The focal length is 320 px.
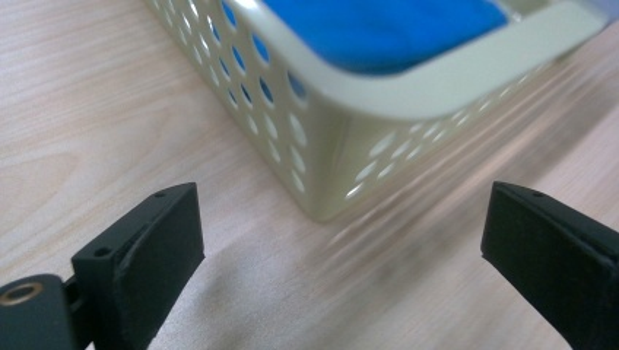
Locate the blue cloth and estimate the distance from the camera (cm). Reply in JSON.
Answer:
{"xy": [380, 28], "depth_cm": 14.7}

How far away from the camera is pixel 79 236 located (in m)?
0.116

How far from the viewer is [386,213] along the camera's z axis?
129 mm

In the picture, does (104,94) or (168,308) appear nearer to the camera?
(168,308)

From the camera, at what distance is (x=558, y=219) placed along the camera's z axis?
0.068 metres

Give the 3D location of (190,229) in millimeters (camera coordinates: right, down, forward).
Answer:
(-32, 15, 85)

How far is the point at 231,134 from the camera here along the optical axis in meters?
0.142

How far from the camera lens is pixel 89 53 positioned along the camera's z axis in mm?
160

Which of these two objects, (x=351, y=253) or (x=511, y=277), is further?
(x=351, y=253)

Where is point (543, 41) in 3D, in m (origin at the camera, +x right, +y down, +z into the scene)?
(0.046, -0.026, 0.062)

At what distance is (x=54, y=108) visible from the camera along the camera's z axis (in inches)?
5.60

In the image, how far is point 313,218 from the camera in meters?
0.122

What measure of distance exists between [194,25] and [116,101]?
0.059 m

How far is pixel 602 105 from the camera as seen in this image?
0.549 ft

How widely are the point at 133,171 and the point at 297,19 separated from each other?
0.103 metres

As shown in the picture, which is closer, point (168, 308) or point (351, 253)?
point (168, 308)

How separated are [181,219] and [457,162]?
0.120 m

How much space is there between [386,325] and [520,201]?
6.1 cm
